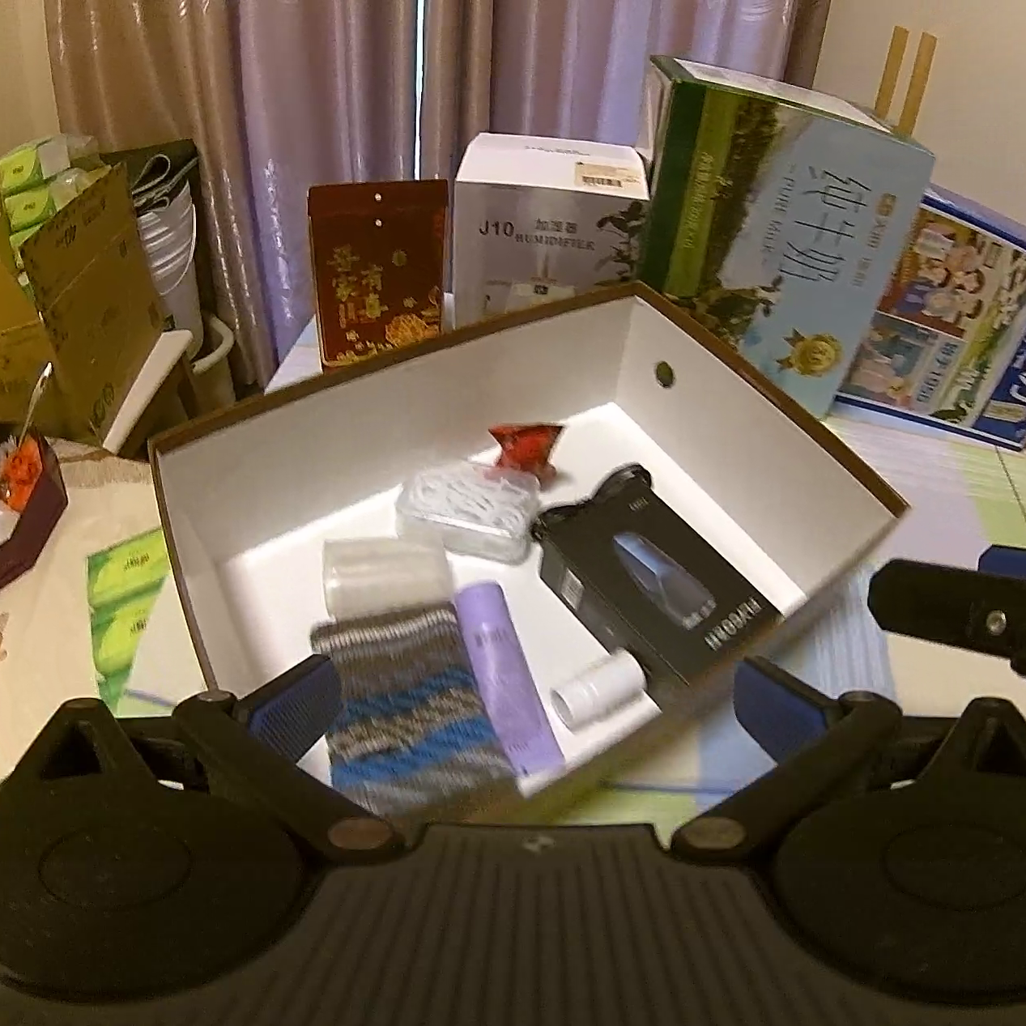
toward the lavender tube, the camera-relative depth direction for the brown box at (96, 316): closer
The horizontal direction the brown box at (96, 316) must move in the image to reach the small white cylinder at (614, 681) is right.
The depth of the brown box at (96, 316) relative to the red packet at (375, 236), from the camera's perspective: farther.
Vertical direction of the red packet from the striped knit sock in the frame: up
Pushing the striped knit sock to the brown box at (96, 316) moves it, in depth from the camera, farther
